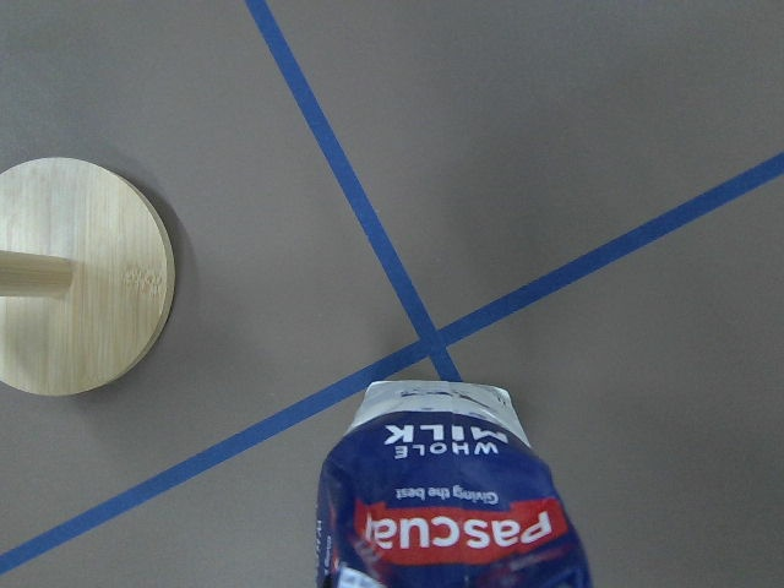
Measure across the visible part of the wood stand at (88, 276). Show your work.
Physical span ~ 12.0 cm
Edges: (88, 163), (88, 390)
Span in the image = 390 - 163 = 227 px
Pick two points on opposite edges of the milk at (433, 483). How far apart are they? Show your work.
Physical span ~ 6.8 cm
Edges: (319, 483), (554, 483)
Span in the image = 554 - 319 = 235 px
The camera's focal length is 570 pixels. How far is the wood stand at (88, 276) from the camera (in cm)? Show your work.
Depth = focal length * physical span / span in the image = 570 * 12.0 / 227 = 30.1 cm
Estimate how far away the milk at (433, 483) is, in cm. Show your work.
Depth = focal length * physical span / span in the image = 570 * 6.8 / 235 = 16.5 cm
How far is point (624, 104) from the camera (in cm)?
29.6
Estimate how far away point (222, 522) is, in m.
0.310
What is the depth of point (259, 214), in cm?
30.9
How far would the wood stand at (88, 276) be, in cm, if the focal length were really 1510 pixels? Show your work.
Depth = focal length * physical span / span in the image = 1510 * 12.0 / 227 = 79.8 cm
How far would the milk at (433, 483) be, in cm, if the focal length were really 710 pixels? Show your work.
Depth = focal length * physical span / span in the image = 710 * 6.8 / 235 = 20.5 cm
